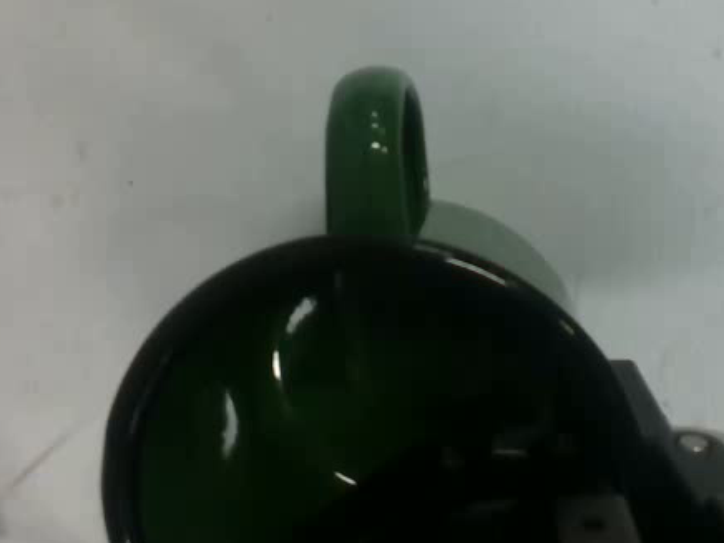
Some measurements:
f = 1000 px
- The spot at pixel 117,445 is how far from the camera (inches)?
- 6.6 in
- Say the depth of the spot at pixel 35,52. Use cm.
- 26.9 cm
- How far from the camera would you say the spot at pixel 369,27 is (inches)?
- 9.9 in
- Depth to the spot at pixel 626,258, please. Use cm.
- 24.6 cm
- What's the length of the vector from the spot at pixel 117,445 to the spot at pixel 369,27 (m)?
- 0.130 m
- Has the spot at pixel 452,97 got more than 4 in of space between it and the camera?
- Yes
